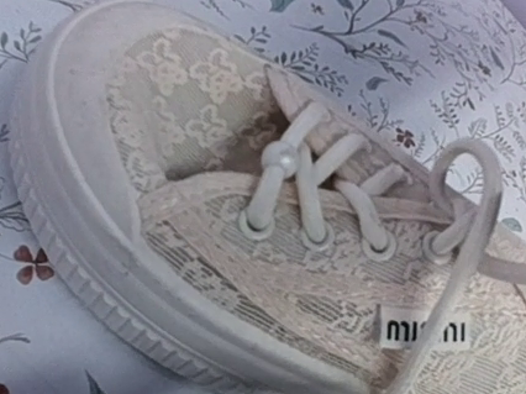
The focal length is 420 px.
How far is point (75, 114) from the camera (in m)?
0.092
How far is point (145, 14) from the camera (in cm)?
11.2
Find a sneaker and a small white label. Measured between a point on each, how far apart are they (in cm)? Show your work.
Sneaker: pixel (283, 293), depth ≈ 9.6 cm
Small white label: pixel (401, 325), depth ≈ 9.5 cm
Offset across the image ≈ 3.0 cm
Depth offset = 9.6 - 9.5 = 0.1 cm
Total distance = √(offset across the image² + depth offset²) = √(3.0² + 0.1²) = 3.0 cm
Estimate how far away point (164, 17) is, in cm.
11.5
